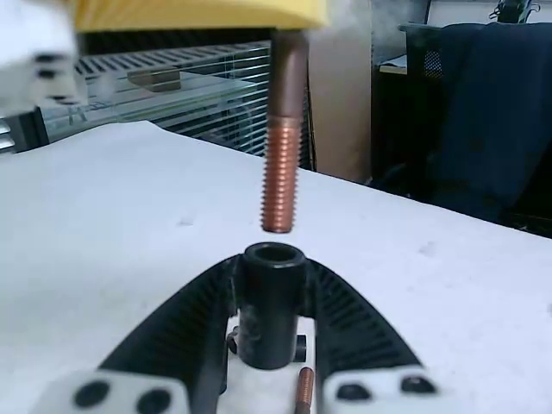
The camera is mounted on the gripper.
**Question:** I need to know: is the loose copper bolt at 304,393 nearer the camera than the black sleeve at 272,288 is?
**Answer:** Nope

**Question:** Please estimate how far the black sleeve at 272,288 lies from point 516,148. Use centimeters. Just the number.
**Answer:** 32.5

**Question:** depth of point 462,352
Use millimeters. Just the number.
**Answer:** 246

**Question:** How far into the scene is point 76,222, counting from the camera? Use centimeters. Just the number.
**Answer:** 37.5

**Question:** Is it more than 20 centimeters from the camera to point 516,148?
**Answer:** Yep

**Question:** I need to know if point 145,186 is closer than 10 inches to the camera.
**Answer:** Nope

